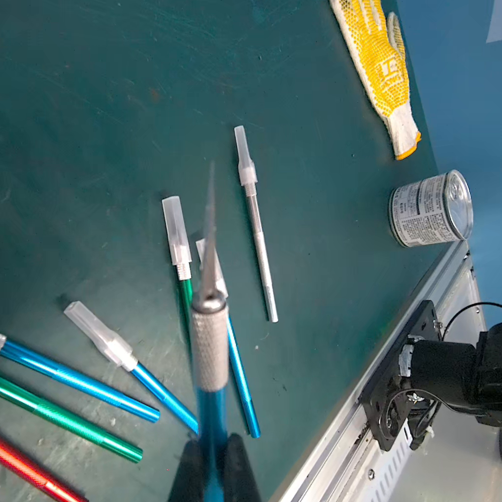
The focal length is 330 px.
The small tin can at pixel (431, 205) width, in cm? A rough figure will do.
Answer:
About 9 centimeters
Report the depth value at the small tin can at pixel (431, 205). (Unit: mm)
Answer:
About 362 millimeters
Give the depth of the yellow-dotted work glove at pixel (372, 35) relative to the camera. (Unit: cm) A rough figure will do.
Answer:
About 38 centimeters
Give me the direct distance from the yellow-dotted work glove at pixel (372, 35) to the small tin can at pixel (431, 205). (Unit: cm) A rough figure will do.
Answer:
About 19 centimeters
